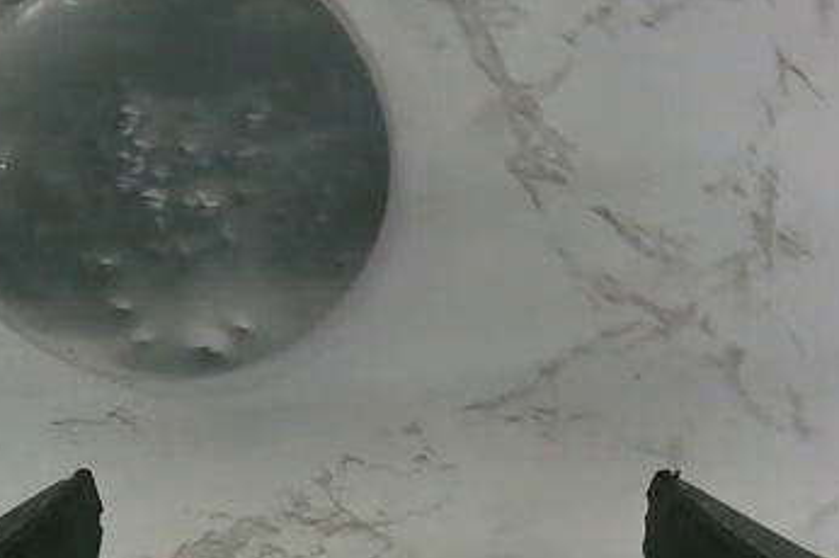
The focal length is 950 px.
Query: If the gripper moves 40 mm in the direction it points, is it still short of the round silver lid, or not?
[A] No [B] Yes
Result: [B]
